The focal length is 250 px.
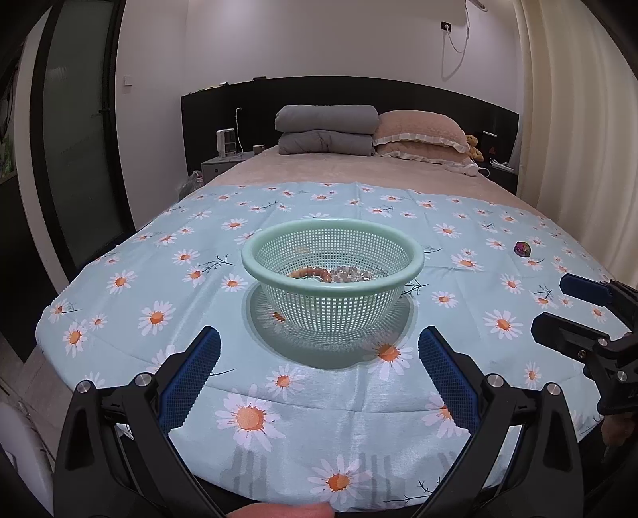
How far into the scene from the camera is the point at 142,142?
52.59 inches

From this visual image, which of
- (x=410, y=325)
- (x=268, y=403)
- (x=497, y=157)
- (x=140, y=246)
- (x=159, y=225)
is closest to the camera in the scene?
(x=268, y=403)

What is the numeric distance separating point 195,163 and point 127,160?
2.512 ft

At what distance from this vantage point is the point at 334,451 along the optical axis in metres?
0.165

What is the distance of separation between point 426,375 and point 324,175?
815 mm

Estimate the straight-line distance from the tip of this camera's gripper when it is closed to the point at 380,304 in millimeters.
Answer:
116

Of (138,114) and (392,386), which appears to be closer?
(392,386)

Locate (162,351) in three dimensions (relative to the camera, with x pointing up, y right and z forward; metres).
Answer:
(-0.107, -0.181, 0.229)

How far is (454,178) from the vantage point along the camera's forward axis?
3.359 ft

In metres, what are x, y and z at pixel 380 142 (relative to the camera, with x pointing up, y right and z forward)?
(0.735, 0.390, 1.393)

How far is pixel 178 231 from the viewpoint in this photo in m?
0.476

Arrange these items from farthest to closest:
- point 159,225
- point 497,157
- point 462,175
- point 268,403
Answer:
point 497,157
point 462,175
point 159,225
point 268,403

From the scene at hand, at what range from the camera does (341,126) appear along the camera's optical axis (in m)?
1.324

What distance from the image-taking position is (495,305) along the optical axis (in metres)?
0.297

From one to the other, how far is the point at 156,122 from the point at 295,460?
220.0 centimetres

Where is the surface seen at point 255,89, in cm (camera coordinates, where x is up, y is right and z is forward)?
(135.1, -50.4, 157.0)

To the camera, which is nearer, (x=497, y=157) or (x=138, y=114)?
(x=138, y=114)

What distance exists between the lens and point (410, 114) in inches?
53.20

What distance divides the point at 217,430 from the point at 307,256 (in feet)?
0.887

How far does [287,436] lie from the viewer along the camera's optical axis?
0.574ft

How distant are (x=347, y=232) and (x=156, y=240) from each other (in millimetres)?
405

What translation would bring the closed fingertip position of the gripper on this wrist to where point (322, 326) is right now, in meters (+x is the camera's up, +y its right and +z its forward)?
(-0.031, 0.004, 0.105)

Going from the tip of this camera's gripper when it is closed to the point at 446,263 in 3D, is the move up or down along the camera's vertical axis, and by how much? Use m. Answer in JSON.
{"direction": "up", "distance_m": 0.028}

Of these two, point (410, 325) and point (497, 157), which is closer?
point (410, 325)

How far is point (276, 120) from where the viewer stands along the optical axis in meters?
1.317

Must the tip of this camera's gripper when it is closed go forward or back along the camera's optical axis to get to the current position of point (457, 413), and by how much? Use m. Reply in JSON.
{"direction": "back", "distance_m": 0.066}

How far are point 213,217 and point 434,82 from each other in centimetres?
193.6
